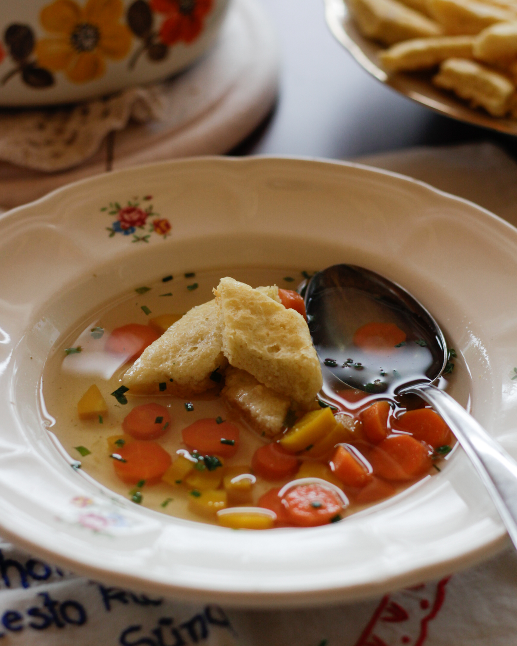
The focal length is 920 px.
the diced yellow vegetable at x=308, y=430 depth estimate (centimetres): 32
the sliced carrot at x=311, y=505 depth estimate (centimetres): 31
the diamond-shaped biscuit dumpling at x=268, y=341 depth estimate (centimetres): 33
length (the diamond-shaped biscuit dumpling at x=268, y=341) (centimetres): 5
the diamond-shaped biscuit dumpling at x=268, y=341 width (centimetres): 3
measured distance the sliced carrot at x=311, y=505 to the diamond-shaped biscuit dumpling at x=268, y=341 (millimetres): 63
